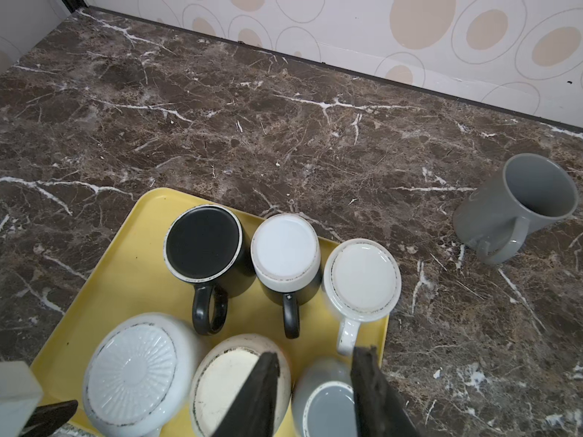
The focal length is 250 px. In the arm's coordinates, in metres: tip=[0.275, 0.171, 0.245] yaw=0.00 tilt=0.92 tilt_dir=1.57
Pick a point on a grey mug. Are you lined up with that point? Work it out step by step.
Grey mug: at (326, 408)
Where the gripper would land if lowered straight down: (311, 354)
Offset right in the image ≈ 0.012 m
Offset up in the image ≈ -0.035 m
Image right, in the arm's axes = (cos(yaw), sin(yaw)) = (cos(0.00), sin(0.00)) = (1.000, 0.000)
Image up, in the arm's axes = (-sin(yaw), cos(yaw)) = (0.000, 1.000)
Move = offset right · image right + offset up · image up = 0.012 · (1.000, 0.000) + (-0.035) · (0.000, 1.000) = (0.012, -0.035) m
Goal = tip + move = (0.275, 0.171) + (0.012, -0.035) = (0.287, 0.136) m
Length of the move = √(0.012² + (-0.035)²) = 0.037 m
Lined up (within 0.02 m)? 0.037 ≥ 0.02, so no
